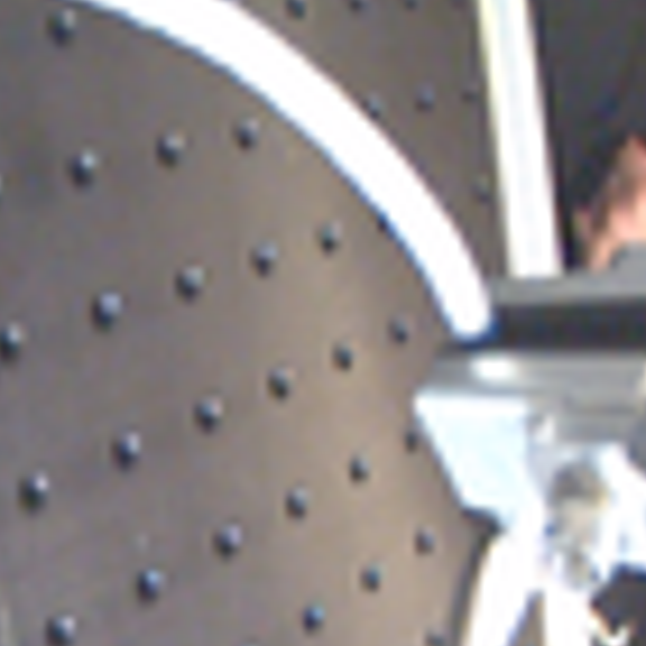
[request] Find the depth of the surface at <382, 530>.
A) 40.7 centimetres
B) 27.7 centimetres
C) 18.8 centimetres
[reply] B)
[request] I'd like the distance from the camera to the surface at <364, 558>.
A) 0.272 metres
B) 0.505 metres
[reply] A)
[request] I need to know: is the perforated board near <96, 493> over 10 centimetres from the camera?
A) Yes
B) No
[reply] A)
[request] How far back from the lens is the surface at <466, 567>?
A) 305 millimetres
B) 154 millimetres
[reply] A)
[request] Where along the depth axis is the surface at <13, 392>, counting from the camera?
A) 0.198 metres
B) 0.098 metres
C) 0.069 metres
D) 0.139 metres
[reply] A)
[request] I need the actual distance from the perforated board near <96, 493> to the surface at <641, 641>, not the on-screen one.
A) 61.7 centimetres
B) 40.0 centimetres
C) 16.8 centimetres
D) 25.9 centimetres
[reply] D)
